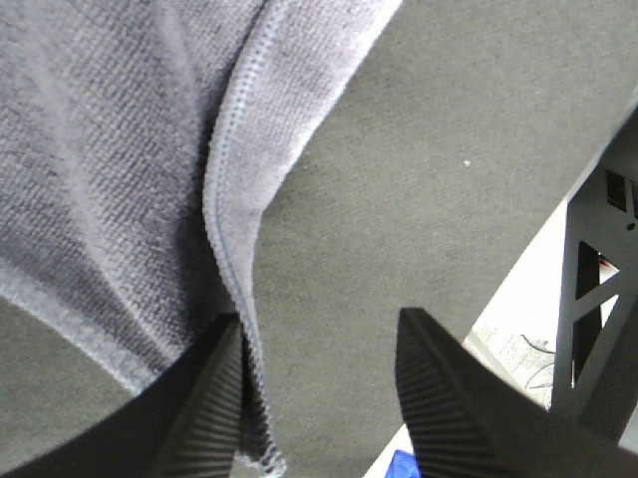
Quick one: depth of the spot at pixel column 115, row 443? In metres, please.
About 0.067 m from the camera.

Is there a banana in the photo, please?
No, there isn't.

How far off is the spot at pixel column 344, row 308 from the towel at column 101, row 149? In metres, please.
They're about 0.104 m apart.

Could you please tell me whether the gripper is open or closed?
It's open.

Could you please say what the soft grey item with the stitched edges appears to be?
It appears to be a grey cloth, such as a towel.

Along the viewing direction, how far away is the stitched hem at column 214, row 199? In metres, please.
Estimated at 0.129 m.

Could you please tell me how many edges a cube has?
Twelve edges.

